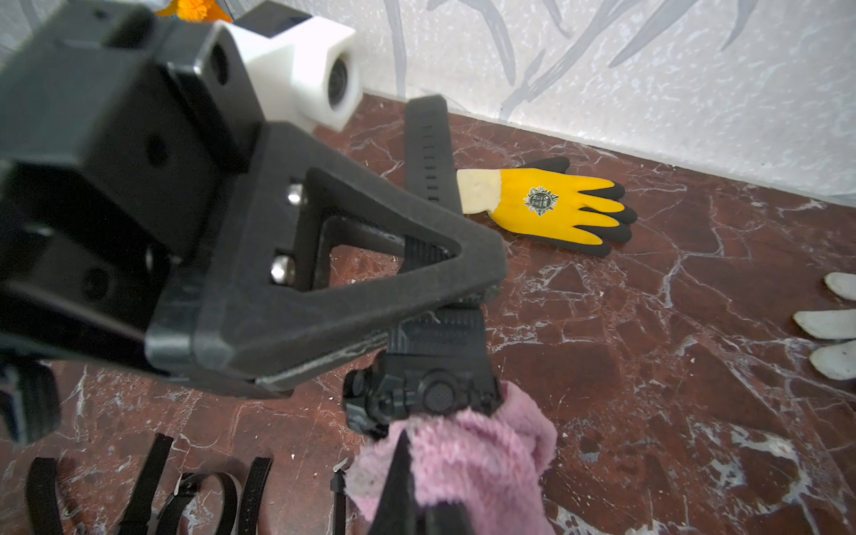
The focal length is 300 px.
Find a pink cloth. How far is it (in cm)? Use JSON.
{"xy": [479, 463], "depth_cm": 7.1}
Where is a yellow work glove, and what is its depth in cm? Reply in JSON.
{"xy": [563, 208], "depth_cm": 38.7}
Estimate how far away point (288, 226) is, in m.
0.076
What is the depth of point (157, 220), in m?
0.059
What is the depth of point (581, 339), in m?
0.332
